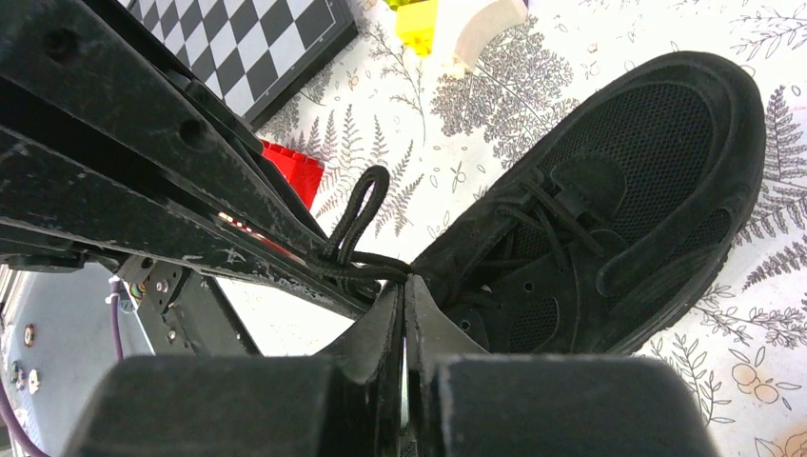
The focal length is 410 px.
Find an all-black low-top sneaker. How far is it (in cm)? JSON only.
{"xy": [579, 259], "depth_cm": 16.4}
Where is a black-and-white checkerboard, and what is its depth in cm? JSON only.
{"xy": [247, 43], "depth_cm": 38.6}
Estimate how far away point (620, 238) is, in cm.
16.2
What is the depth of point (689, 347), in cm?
20.2
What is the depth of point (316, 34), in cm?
33.6
